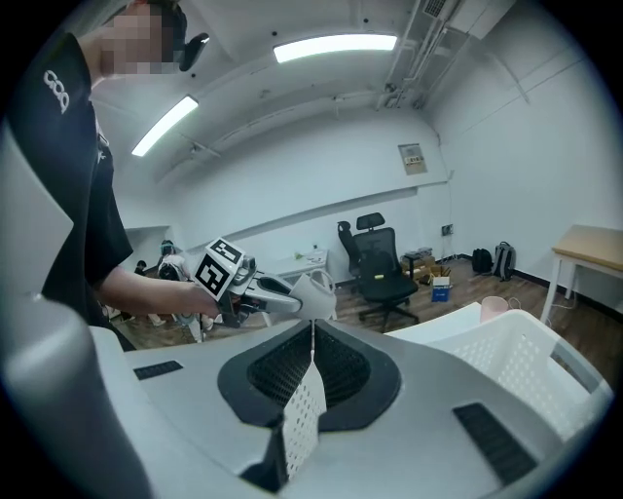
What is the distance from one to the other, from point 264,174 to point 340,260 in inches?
78.08

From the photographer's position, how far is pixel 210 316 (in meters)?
0.234

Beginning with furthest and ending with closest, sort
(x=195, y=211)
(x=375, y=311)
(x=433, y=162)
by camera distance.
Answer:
(x=195, y=211) → (x=433, y=162) → (x=375, y=311)

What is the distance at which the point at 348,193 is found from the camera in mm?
2250

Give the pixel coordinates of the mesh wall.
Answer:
[303,408]

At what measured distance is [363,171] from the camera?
7.073 feet

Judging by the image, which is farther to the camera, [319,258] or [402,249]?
[402,249]

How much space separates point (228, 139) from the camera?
6.758 feet

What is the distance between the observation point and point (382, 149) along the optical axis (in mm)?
2050

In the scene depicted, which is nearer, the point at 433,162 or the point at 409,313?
the point at 409,313

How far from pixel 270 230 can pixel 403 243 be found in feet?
7.656

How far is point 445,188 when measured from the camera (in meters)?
2.001

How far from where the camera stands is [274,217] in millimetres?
2449

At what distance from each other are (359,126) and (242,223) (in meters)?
2.670

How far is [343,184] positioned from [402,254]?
1.554 m

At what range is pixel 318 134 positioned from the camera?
2.126 meters

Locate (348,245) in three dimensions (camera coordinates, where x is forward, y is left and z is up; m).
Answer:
(2.039, -0.507, 0.049)

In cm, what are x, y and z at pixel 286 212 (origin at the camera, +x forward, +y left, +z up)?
(241.4, 43.6, 59.6)
